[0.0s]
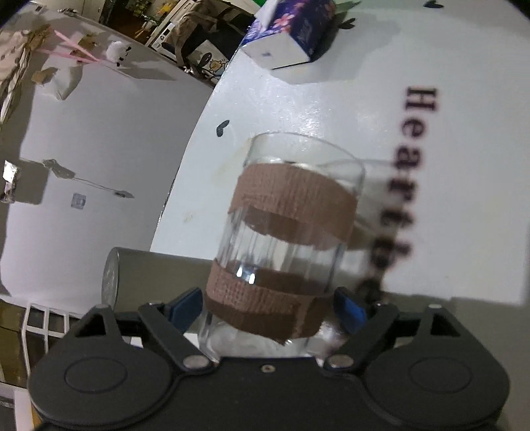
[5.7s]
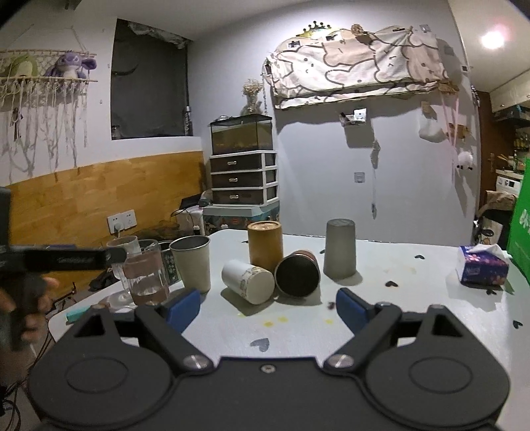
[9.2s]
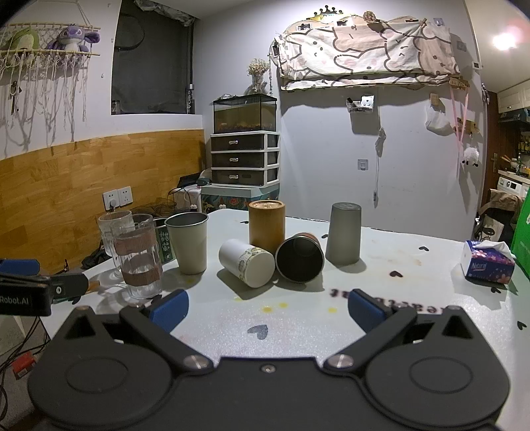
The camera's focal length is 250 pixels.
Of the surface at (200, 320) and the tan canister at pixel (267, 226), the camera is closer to the surface at (200, 320).
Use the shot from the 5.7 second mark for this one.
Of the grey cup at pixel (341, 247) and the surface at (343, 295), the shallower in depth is the surface at (343, 295).
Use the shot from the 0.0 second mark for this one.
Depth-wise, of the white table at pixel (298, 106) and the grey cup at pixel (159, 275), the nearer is the grey cup.
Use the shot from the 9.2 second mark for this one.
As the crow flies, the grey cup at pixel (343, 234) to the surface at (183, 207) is 97.7 cm.
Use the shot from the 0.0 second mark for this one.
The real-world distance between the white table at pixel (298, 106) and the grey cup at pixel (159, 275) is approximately 20.8 cm.
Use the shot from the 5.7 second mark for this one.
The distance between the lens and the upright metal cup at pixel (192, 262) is 45.2 cm.
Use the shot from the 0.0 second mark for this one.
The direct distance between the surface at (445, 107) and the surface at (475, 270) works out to 11.6 cm.
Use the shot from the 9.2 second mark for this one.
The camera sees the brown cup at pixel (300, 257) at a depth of 41.6 cm.
